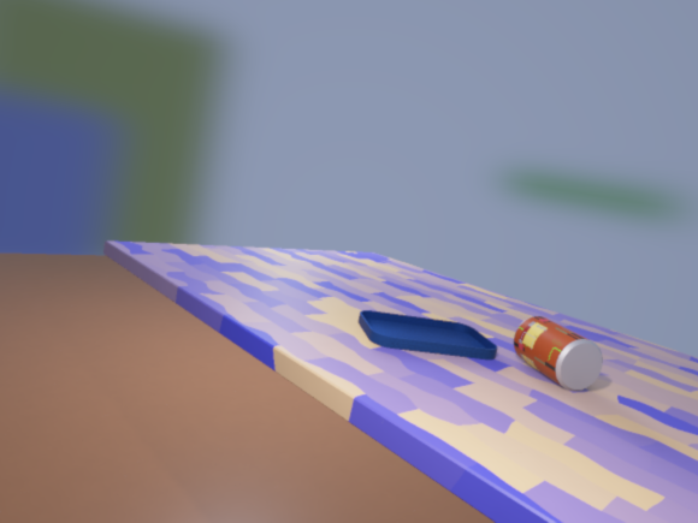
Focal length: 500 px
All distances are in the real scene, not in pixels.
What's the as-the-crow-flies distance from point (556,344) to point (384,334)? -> 24 centimetres.
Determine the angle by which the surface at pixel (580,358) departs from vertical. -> 0°.
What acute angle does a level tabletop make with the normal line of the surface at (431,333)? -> 90°.
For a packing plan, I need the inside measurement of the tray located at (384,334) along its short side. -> 13 centimetres.
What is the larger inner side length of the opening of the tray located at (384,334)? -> 20 centimetres.
